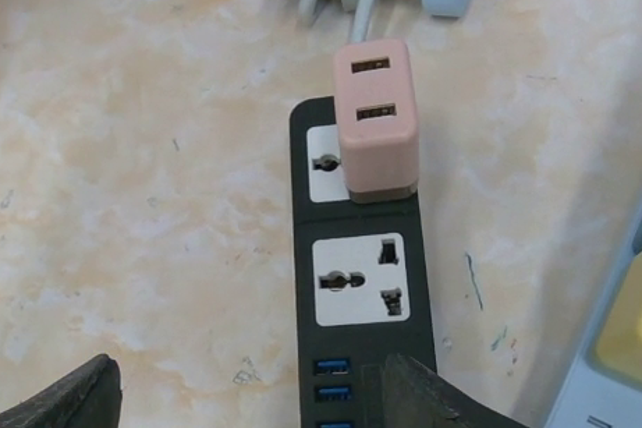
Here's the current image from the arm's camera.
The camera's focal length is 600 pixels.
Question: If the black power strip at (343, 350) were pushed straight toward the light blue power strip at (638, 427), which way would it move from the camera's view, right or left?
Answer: Right.

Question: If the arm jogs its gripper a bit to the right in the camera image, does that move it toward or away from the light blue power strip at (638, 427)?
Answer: Toward.

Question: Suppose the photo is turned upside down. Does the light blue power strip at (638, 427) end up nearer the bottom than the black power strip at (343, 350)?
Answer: No.

